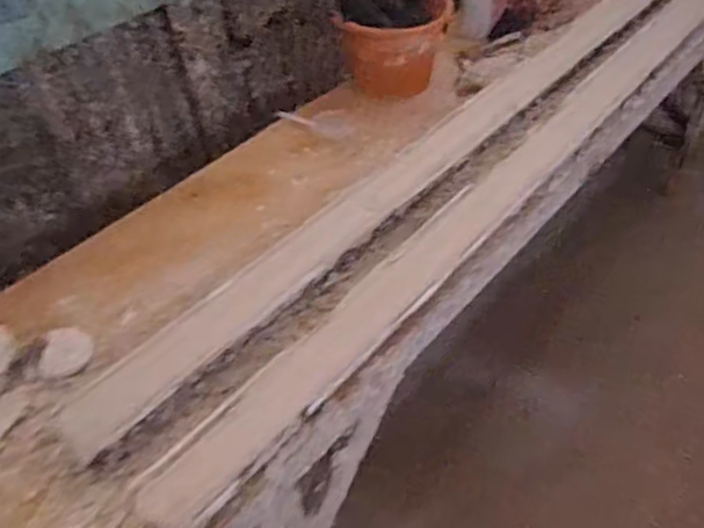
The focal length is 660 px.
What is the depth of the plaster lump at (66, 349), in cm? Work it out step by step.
Edges: (41, 353), (93, 353)
True span ~ 8.0 cm
Span in the image = 93 - 41 = 52 px
Depth = focal length * true span / span in the image = 660 * 8.0 / 52 = 101.5 cm
